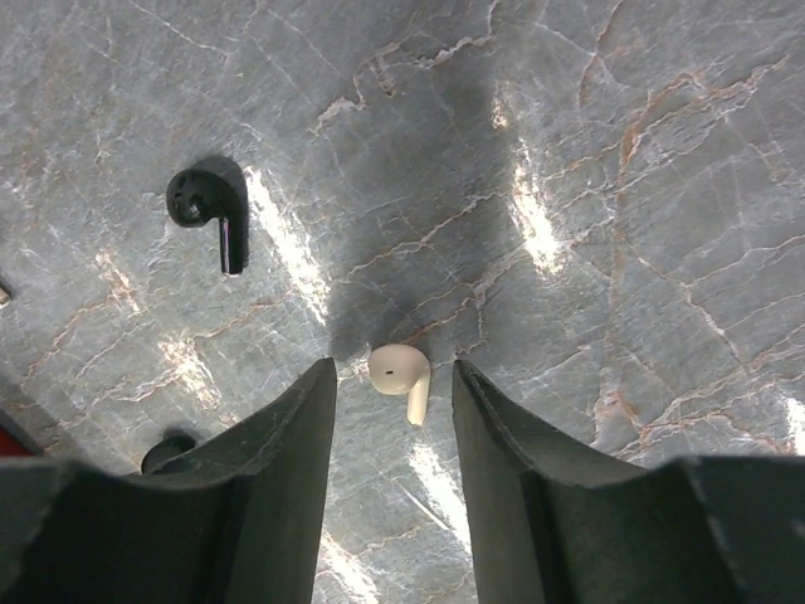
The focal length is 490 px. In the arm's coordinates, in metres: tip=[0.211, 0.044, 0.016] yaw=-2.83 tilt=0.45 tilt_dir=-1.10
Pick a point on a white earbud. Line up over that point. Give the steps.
White earbud: pixel (398, 365)
Spot straight below the gripper: (394, 368)
Offset right in the image ≈ 0.001 m
Offset up in the image ≈ 0.001 m
Image right, in the arm's axes = (cos(yaw), sin(yaw)) = (cos(-2.83), sin(-2.83)) = (-0.952, -0.307)
Image up, in the arm's axes = (-sin(yaw), cos(yaw)) = (0.307, -0.952)
Move = offset right · image right + offset up · image up = 0.001 · (-0.952, -0.307) + 0.001 · (0.307, -0.952) = (-0.001, -0.001) m
Goal = tip + move = (0.211, 0.044) + (-0.001, -0.001) = (0.210, 0.043) m
Length of the move = √((-0.001)² + (-0.001)²) = 0.001 m
Lined up before moving (within 0.02 m)? 0.001 < 0.02, so yes
